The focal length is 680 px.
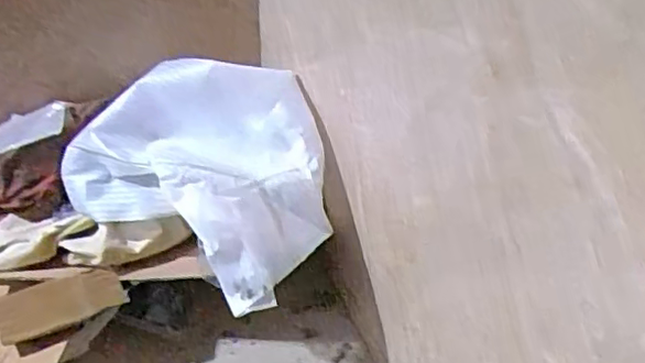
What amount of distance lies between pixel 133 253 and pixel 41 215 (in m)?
0.151

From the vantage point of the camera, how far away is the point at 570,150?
47.4 centimetres

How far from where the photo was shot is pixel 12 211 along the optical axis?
941 millimetres

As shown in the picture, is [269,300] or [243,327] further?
[243,327]

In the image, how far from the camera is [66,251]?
898 mm

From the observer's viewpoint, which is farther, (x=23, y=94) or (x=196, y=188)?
(x=23, y=94)

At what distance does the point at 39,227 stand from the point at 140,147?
193 mm

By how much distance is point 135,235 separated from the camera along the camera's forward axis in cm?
88.9

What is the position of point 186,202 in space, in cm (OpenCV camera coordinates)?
(-16.1, 2.5, 80.1)

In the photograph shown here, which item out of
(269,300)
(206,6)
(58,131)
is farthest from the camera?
(206,6)

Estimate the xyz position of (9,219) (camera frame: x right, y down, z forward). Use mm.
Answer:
(-429, 52, 930)

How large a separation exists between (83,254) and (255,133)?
28.0cm

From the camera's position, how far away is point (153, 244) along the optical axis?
0.884 metres

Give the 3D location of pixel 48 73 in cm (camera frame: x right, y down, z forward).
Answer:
(-42.4, -16.8, 105.0)

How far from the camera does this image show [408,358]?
2.760 ft

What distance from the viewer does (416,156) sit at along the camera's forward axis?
0.702 m

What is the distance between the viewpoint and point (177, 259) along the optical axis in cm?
87.5

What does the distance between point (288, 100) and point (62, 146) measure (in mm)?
303

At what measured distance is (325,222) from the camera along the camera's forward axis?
0.826 metres

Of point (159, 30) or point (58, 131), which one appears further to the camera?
point (159, 30)

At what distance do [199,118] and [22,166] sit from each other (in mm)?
249

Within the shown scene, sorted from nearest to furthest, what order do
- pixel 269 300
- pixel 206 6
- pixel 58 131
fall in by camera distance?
pixel 269 300, pixel 58 131, pixel 206 6

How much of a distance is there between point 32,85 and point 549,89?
2.644ft
